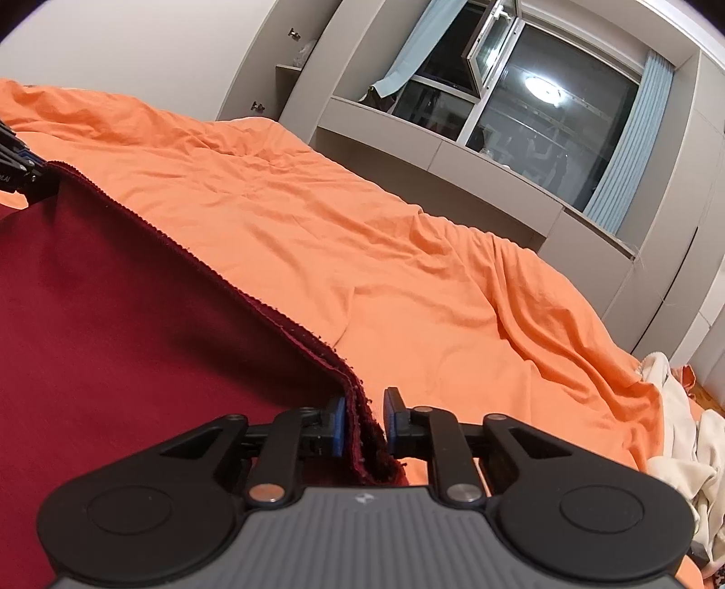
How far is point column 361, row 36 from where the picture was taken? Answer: approximately 143 centimetres
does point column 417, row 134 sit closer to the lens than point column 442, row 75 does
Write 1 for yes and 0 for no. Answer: 1
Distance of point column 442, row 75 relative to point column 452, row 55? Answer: approximately 19 centimetres
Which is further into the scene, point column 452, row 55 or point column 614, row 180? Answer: point column 452, row 55
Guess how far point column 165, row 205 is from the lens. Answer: approximately 44 centimetres
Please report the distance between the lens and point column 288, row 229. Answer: approximately 58 centimetres
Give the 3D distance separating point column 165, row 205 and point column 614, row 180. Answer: approximately 225 centimetres
